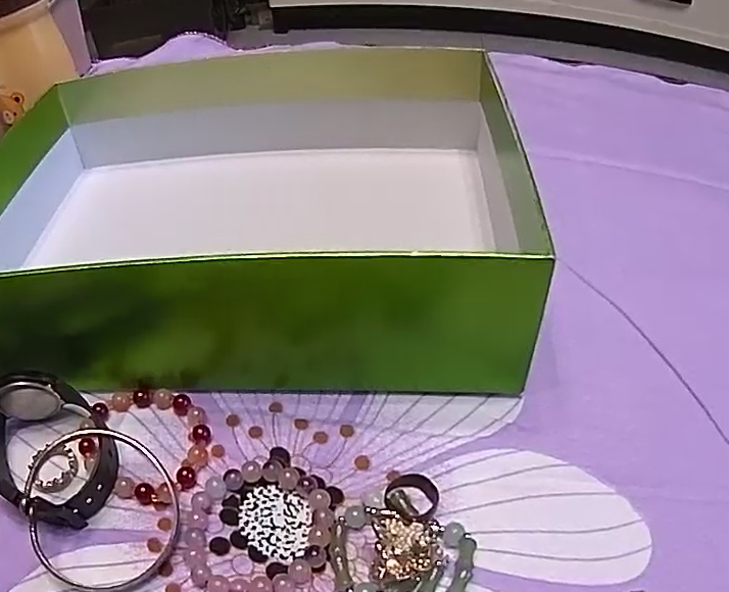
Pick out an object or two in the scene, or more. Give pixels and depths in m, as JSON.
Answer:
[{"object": "bench", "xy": [714, 424], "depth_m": 0.244}]

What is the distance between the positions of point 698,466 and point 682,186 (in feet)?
0.746

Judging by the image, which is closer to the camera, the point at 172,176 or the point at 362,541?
the point at 362,541

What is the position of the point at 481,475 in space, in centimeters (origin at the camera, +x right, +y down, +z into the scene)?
(4.5, 6.7, 23.0)

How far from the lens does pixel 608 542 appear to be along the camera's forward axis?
8.12 inches

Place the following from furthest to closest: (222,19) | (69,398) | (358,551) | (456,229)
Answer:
(222,19), (456,229), (69,398), (358,551)

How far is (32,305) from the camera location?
22.6 cm

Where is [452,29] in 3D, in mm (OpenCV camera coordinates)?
(271, -839, 1817)

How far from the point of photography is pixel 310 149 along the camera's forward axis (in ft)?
1.329

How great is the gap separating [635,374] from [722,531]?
0.083m

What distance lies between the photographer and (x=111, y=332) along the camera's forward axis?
0.774 feet

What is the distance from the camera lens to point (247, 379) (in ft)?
0.836

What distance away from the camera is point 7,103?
0.422m

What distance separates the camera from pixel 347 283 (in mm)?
216

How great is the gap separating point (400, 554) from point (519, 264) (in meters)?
0.106

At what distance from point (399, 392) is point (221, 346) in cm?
7.6

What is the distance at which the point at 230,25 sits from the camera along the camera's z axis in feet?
6.077

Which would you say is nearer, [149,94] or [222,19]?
[149,94]
